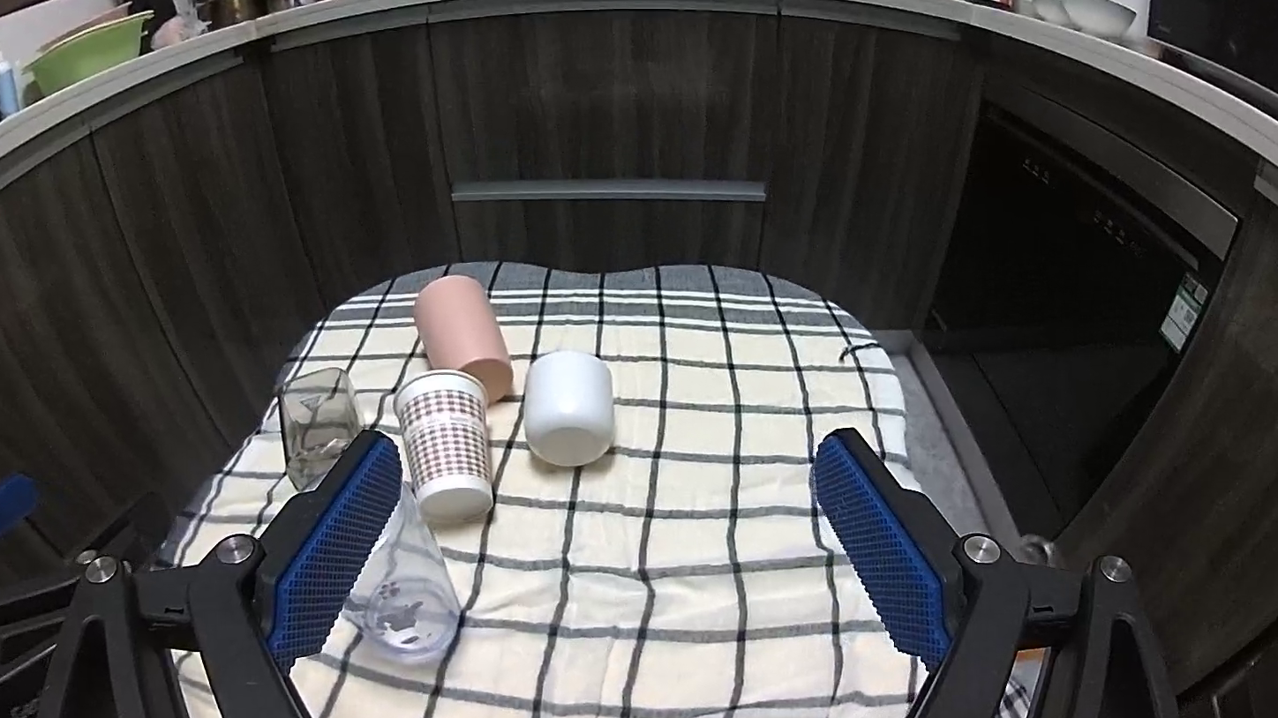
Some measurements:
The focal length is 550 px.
The white cup at column 567, row 413 is roughly 0.064 meters across.
The pink cup at column 454, row 317 is at a depth of 0.451 meters.
